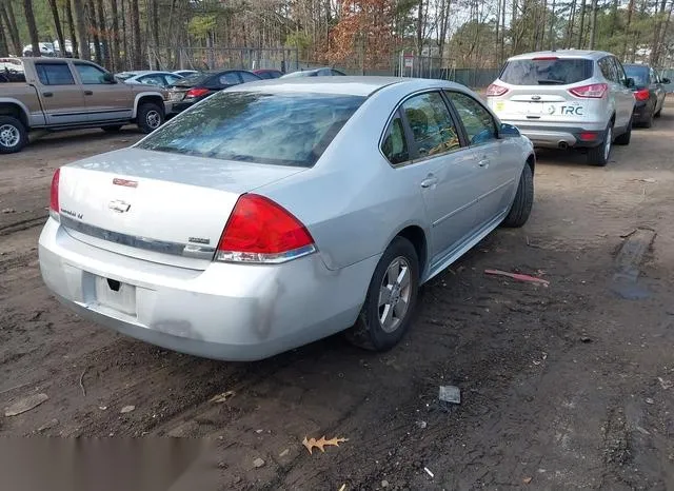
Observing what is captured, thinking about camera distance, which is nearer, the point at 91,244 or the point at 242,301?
the point at 242,301

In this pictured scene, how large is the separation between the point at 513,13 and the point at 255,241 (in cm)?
4921

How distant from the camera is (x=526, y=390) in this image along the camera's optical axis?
3.17 m

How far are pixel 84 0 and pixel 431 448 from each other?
3706cm

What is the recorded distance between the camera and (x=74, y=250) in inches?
119

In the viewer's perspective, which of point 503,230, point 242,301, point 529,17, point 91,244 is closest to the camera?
point 242,301

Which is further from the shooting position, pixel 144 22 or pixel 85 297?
pixel 144 22

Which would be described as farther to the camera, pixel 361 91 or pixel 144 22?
pixel 144 22

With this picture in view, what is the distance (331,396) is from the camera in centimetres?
310

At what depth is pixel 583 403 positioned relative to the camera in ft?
10.0

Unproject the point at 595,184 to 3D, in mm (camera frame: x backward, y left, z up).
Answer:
(-8469, -3859, 904)

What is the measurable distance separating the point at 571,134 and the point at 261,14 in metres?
43.2

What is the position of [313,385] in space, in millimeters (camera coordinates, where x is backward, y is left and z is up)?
(-3205, 134, -788)

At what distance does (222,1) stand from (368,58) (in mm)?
15573

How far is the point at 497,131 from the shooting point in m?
5.11

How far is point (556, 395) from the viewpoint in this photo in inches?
123

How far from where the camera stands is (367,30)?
37.4 meters

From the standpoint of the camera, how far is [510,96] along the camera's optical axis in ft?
31.3

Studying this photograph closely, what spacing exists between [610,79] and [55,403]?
980 centimetres

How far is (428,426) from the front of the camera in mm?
2848

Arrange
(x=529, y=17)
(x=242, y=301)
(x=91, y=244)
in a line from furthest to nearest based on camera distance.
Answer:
(x=529, y=17) → (x=91, y=244) → (x=242, y=301)

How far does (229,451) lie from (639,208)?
20.9 feet

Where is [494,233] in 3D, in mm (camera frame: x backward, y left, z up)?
(-6066, -1683, 129)
